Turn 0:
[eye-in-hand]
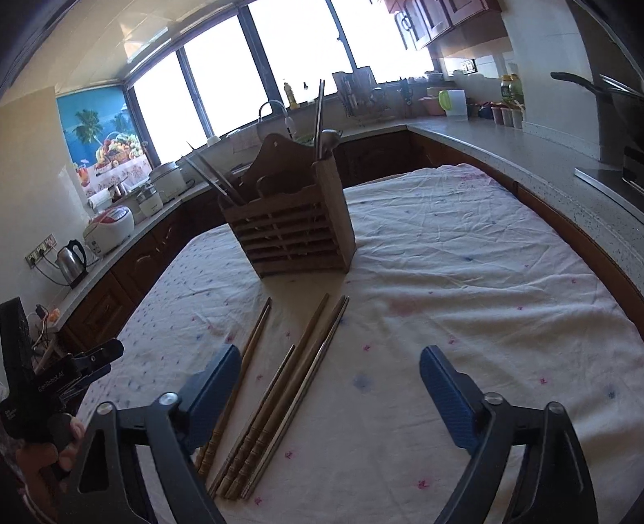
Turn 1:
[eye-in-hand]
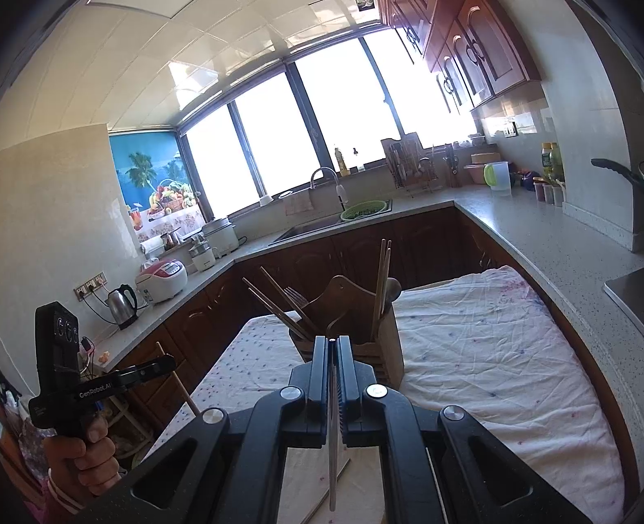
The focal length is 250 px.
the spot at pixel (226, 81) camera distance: 177.1 cm
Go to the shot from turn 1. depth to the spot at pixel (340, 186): 170.7 cm
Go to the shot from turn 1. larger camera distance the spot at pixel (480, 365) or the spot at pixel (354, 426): The spot at pixel (480, 365)
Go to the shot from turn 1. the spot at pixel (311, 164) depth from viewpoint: 202.5 cm
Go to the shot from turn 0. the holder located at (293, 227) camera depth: 29.6 cm
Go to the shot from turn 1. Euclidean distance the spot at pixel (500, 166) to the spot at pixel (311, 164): 150.2 cm
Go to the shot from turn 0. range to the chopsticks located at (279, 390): 19.6 cm
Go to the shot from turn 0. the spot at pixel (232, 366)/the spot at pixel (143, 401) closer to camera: The spot at pixel (232, 366)
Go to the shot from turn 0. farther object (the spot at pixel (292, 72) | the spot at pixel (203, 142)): The spot at pixel (203, 142)
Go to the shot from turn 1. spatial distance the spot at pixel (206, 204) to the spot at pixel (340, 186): 148.3 cm
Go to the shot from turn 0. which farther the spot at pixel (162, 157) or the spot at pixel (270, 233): The spot at pixel (162, 157)
